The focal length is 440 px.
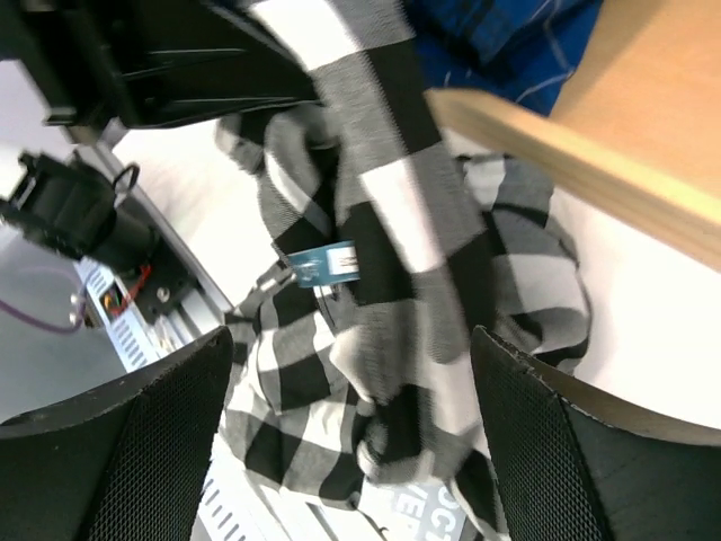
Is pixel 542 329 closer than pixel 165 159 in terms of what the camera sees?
Yes

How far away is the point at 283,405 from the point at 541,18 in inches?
13.36

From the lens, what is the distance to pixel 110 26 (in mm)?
159

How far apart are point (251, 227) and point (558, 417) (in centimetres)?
42.5

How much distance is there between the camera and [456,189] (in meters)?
0.19

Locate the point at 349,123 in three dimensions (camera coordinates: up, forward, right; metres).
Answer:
(0.056, 0.164, -0.004)

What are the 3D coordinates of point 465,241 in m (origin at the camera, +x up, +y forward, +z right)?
(0.014, 0.195, 0.047)

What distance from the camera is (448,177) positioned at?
0.612ft

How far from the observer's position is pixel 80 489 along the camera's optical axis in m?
0.07

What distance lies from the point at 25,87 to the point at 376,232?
0.67 m

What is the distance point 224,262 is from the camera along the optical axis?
46.7cm

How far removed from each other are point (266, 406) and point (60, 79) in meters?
0.27

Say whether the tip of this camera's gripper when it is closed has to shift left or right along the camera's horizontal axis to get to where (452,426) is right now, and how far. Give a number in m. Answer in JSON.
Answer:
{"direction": "right", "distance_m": 0.046}

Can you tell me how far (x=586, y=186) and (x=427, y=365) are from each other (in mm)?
214

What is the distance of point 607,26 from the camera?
1.274ft

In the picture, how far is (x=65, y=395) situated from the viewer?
47.8cm

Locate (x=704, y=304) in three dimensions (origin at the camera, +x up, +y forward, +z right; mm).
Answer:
(-20, 284, 224)

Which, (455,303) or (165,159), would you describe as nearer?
(455,303)

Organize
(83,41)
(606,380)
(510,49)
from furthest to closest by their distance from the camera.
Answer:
(510,49) > (606,380) > (83,41)

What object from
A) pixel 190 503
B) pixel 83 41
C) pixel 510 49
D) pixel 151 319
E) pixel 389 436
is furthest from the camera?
pixel 151 319

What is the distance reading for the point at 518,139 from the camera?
341 millimetres

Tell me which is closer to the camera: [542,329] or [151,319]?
[542,329]

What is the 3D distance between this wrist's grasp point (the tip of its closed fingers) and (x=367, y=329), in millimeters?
47

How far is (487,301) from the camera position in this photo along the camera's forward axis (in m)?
0.20

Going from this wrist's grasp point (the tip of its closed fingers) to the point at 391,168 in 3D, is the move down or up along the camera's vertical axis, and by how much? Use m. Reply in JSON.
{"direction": "up", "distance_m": 0.061}

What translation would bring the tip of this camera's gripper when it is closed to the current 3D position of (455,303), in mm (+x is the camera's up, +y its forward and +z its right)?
(7, 46, 46)

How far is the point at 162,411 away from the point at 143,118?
0.461 feet
